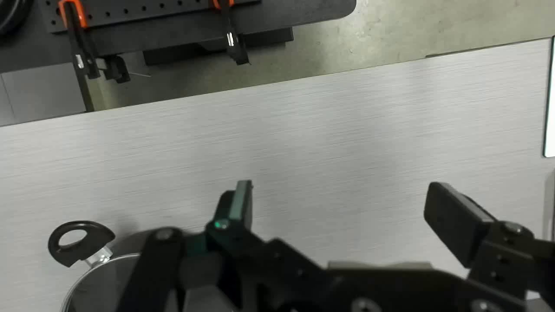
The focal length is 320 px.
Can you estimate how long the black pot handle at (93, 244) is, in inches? 3.1
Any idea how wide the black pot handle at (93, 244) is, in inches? 2.2
